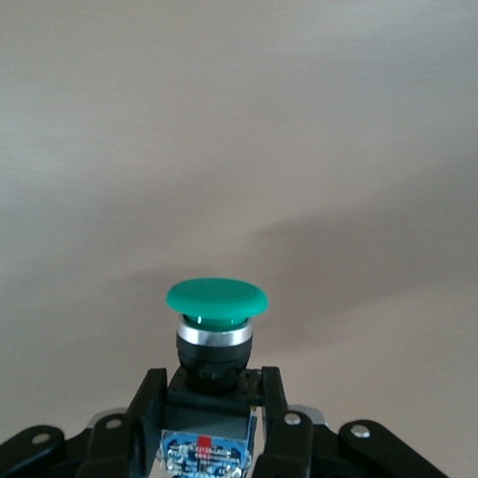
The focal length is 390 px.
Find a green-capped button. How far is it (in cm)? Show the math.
Position in the image: (216, 303)
Edges: (168, 304), (267, 304)
Apparent size = 267 - 168 = 99 px
True size: about 3.7 cm
Depth = focal length * true size / apparent size = 390 * 3.7 / 99 = 14.6 cm
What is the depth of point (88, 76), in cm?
18.3
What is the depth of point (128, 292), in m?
0.218
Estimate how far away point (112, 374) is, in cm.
23.5
